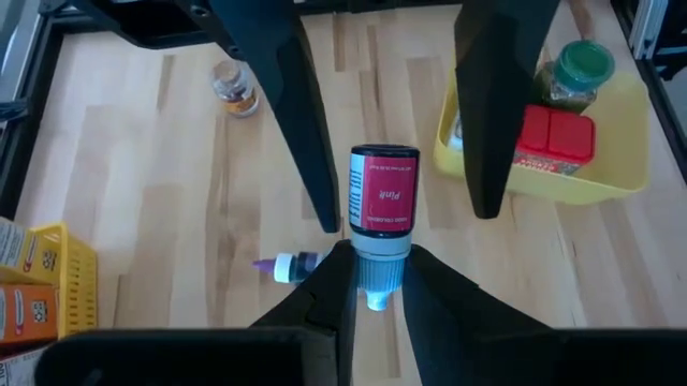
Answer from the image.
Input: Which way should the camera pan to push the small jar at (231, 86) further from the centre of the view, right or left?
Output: Right
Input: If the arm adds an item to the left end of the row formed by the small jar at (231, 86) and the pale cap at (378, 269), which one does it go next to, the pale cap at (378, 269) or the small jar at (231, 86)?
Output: The small jar
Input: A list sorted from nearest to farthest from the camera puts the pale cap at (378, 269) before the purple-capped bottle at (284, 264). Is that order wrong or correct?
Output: Correct
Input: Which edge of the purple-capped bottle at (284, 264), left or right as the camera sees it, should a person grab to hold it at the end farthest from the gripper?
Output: Left
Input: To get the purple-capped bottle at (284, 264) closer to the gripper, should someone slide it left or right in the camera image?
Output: Right
